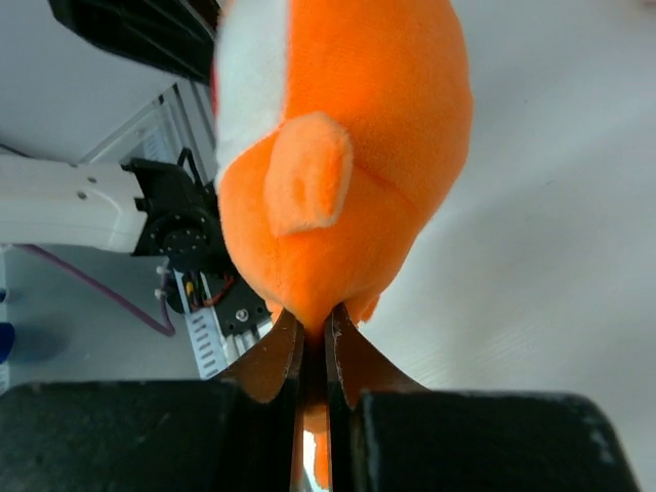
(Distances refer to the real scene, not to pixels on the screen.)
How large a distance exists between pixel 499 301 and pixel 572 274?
60 mm

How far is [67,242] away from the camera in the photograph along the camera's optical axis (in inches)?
12.59

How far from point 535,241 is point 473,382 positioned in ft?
0.43

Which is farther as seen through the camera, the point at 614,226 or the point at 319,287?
the point at 614,226

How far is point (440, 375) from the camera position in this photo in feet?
1.13

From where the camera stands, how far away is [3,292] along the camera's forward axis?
0.66 metres

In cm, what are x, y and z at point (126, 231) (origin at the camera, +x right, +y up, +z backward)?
(-16.9, 1.5, -33.4)

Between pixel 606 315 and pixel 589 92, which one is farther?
pixel 589 92

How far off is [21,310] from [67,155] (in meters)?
0.26

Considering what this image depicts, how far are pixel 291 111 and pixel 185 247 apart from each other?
0.29m

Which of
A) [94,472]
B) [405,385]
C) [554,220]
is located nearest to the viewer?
[94,472]

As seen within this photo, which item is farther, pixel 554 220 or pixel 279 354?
pixel 554 220

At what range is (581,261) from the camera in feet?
1.05

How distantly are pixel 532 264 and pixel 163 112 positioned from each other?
54.2cm

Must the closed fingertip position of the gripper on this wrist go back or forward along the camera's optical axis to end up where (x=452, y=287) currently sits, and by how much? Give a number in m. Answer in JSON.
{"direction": "forward", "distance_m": 0.209}

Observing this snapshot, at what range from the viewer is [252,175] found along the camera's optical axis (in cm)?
12.1

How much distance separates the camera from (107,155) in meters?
0.63

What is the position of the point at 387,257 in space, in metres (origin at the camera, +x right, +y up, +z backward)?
(0.019, -0.003, -0.126)

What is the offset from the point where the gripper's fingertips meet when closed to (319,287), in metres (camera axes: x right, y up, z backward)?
(0.001, 0.009, 0.035)

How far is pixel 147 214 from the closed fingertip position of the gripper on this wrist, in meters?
0.24

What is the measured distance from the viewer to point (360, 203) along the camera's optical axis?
4.63 inches

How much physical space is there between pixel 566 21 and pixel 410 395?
0.47m

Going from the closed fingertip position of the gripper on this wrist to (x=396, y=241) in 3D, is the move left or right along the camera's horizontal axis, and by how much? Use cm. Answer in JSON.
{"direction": "right", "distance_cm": 2.5}

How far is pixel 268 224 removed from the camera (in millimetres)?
117

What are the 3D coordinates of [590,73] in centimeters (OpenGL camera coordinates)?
(23.4, 15.7, -35.3)

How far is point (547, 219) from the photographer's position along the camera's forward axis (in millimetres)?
338

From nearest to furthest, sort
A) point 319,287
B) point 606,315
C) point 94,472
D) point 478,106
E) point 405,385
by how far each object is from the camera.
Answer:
point 94,472, point 405,385, point 319,287, point 606,315, point 478,106
